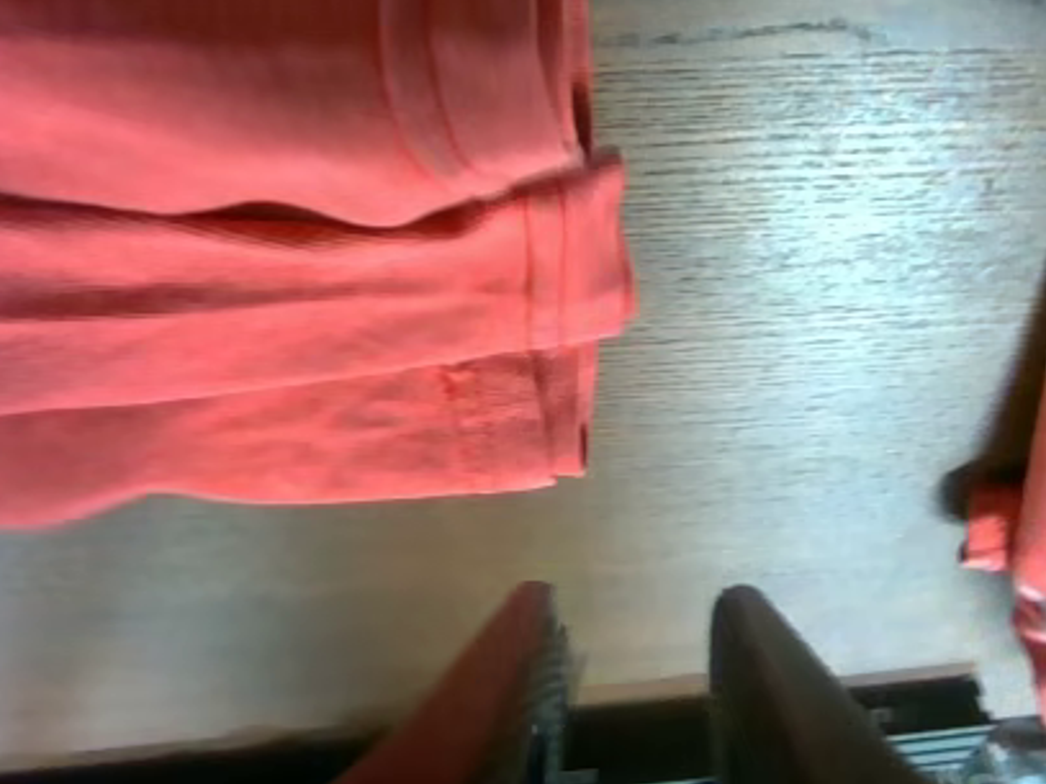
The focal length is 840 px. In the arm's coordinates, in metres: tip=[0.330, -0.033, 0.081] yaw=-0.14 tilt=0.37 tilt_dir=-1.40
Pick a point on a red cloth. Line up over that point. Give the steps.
Red cloth: at (224, 271)
Spot straight below the gripper: (590, 275)
Gap right in the image ~ -0.058 m
Gap up in the image ~ 0.004 m
Image right, in the arm's axes = (cos(yaw), sin(yaw)) = (cos(-0.14), sin(-0.14)) = (0.990, -0.140)
Image up, in the arm's axes = (-sin(yaw), cos(yaw)) = (0.140, 0.990)
Move = gap right * image right + gap up * image up = -0.058 * (0.990, -0.140) + 0.004 * (0.140, 0.990) = (-0.057, 0.012) m
Target = tip + move = (0.330, -0.033) + (-0.057, 0.012) = (0.273, -0.021) m
Distance to move = sqrt((-0.057)**2 + 0.012**2) = 0.058 m
Already lined up (within 0.02 m)? 0.058 >= 0.02, so no
